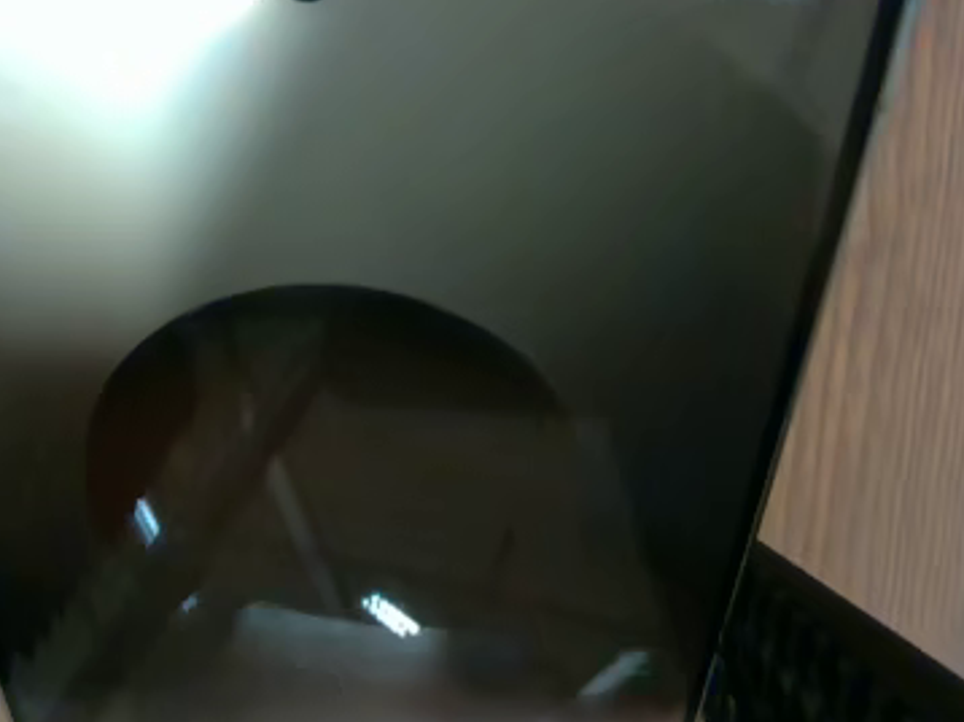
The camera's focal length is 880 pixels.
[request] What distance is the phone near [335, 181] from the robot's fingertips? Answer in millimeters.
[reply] 50
